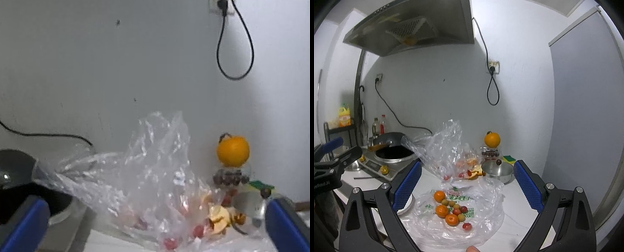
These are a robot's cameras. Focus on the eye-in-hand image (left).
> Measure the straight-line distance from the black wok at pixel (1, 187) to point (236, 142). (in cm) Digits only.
61.5
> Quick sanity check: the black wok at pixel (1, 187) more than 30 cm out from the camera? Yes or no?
yes
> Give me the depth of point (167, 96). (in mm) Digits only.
796
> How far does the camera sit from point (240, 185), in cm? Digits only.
72.8
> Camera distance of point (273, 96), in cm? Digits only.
83.9
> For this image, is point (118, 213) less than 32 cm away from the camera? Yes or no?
no
